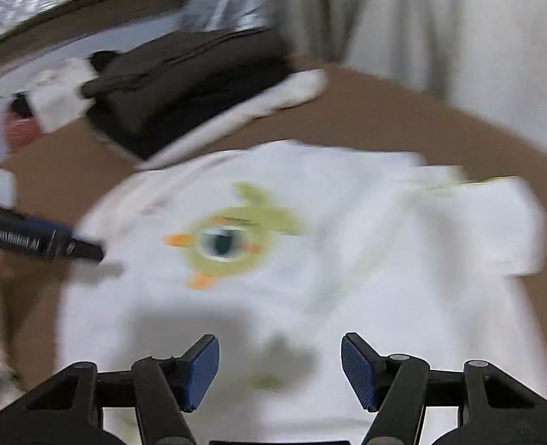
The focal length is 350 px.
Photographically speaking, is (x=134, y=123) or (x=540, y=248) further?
(x=134, y=123)

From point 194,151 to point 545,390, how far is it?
554mm

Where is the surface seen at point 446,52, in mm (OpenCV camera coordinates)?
(404, -416, 709)

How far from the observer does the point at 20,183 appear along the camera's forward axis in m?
0.58

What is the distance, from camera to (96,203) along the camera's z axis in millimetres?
488

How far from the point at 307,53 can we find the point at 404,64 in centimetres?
58.0

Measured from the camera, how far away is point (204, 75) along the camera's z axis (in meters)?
0.51

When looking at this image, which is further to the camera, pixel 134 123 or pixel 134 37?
pixel 134 37

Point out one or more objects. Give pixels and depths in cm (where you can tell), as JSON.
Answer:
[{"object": "brown tabletop", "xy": [524, 148]}, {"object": "white T-shirt", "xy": [308, 274]}, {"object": "shirt pale curtains", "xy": [500, 23], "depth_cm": 57.7}]

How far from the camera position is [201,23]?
119.5 centimetres

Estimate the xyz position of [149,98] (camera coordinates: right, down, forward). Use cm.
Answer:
(-17.3, -17.8, 46.2)

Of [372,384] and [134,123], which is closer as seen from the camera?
[372,384]

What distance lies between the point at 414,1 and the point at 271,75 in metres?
0.51

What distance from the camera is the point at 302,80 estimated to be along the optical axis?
0.64 metres

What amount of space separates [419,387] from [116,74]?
59.2 centimetres

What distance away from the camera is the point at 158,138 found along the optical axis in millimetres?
504

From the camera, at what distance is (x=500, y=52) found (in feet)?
1.99

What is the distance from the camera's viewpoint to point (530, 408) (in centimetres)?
5.9
